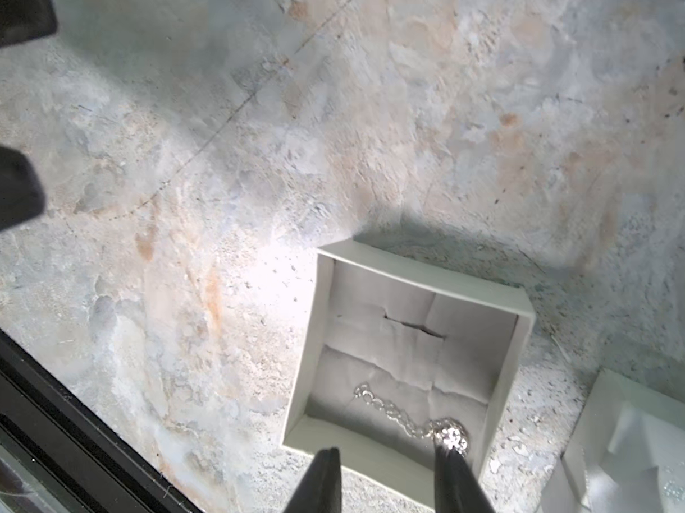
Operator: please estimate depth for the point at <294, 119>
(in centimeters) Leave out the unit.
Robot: 15.9
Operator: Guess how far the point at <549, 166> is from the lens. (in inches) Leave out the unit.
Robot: 5.1
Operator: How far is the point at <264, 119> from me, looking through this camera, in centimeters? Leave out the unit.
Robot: 16.4
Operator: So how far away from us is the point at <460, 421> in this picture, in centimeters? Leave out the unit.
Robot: 15.0
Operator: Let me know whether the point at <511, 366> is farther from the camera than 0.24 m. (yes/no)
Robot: no
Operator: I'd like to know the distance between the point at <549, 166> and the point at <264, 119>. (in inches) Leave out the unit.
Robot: 4.5
